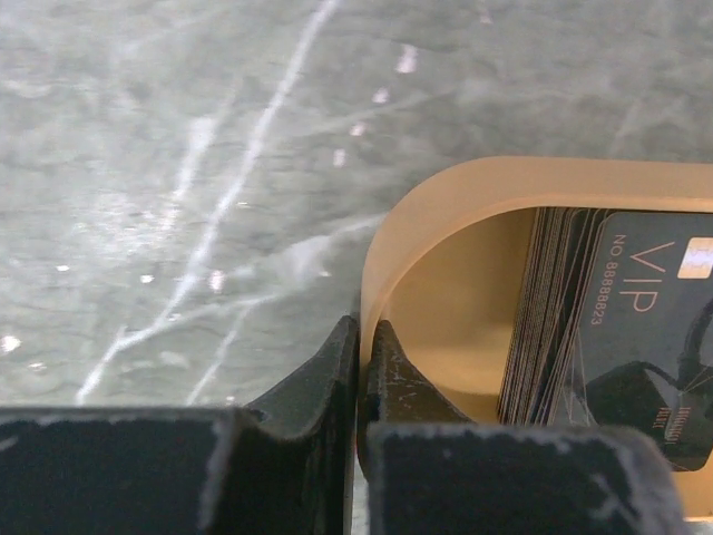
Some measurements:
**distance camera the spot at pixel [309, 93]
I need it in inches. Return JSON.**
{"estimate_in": 4.9}

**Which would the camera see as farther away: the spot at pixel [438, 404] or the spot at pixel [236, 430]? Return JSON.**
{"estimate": "spot at pixel [438, 404]"}

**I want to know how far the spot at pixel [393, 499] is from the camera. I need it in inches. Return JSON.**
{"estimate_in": 1.2}

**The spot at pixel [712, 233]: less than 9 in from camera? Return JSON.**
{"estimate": true}

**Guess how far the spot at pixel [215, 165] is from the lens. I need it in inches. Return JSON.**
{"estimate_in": 5.2}

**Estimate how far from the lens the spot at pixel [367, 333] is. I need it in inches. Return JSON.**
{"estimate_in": 4.5}

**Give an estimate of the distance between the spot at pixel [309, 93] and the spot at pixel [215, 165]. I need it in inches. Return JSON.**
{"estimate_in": 1.3}

